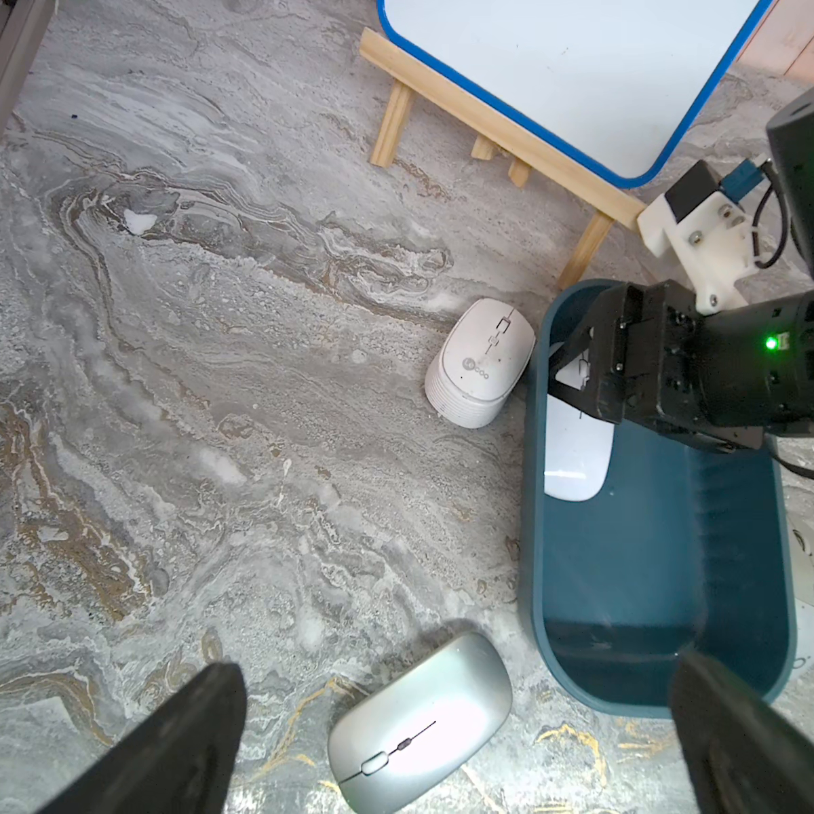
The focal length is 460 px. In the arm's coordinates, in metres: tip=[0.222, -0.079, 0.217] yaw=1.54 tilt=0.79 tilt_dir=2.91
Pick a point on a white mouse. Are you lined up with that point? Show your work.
White mouse: pixel (477, 368)
Where the gripper would land, going straight down: (398, 599)
Gap right in the image ~ 0.045 m
Gap up in the image ~ 0.137 m
Image right, in the arm's axes = (cos(yaw), sin(yaw)) = (cos(1.54), sin(1.54)) = (0.031, 1.000)
Image up, in the arm's axes = (-sin(yaw), cos(yaw)) = (-1.000, 0.031)
Move = gap right * image right + gap up * image up = 0.045 * (0.031, 1.000) + 0.137 * (-1.000, 0.031) = (-0.136, 0.049) m
Target = tip + move = (0.222, -0.079) + (-0.136, 0.049) = (0.086, -0.030) m
Length of the move = sqrt((-0.136)**2 + 0.049**2) = 0.145 m
Lined up (within 0.02 m)? 0.145 >= 0.02, so no
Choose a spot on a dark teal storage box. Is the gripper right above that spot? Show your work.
Dark teal storage box: pixel (657, 566)
Where the gripper would land, going straight down: (398, 599)
Gap right in the image ~ 0.180 m
Gap up in the image ~ 0.018 m
Image right, in the arm's axes = (cos(yaw), sin(yaw)) = (cos(1.54), sin(1.54)) = (0.031, 1.000)
Image up, in the arm's axes = (-sin(yaw), cos(yaw)) = (-1.000, 0.031)
Move = gap right * image right + gap up * image up = 0.180 * (0.031, 1.000) + 0.018 * (-1.000, 0.031) = (-0.012, 0.181) m
Target = tip + move = (0.222, -0.079) + (-0.012, 0.181) = (0.210, 0.102) m
Length of the move = sqrt((-0.012)**2 + 0.181**2) = 0.181 m
Lined up (within 0.02 m)? 0.181 >= 0.02, so no
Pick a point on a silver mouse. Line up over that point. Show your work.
Silver mouse: pixel (404, 739)
Where the gripper would land, going straight down: (398, 599)
Gap right in the image ~ 0.004 m
Gap up in the image ~ -0.067 m
Image right, in the arm's axes = (cos(yaw), sin(yaw)) = (cos(1.54), sin(1.54)) = (0.031, 1.000)
Image up, in the arm's axes = (-sin(yaw), cos(yaw)) = (-1.000, 0.031)
Move = gap right * image right + gap up * image up = 0.004 * (0.031, 1.000) + (-0.067) * (-1.000, 0.031) = (0.067, 0.002) m
Target = tip + move = (0.222, -0.079) + (0.067, 0.002) = (0.289, -0.077) m
Length of the move = sqrt(0.067**2 + 0.002**2) = 0.067 m
Lined up to begin with (within 0.02 m)? 0.067 >= 0.02, so no
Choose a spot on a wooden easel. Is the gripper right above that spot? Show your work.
Wooden easel: pixel (503, 137)
Where the gripper would land, going straight down: (398, 599)
Gap right in the image ~ 0.051 m
Gap up in the image ~ 0.266 m
Image right, in the arm's axes = (cos(yaw), sin(yaw)) = (cos(1.54), sin(1.54)) = (0.031, 1.000)
Image up, in the arm's axes = (-sin(yaw), cos(yaw)) = (-1.000, 0.031)
Move = gap right * image right + gap up * image up = 0.051 * (0.031, 1.000) + 0.266 * (-1.000, 0.031) = (-0.264, 0.059) m
Target = tip + move = (0.222, -0.079) + (-0.264, 0.059) = (-0.042, -0.020) m
Length of the move = sqrt((-0.264)**2 + 0.059**2) = 0.271 m
Lined up (within 0.02 m)? 0.271 >= 0.02, so no
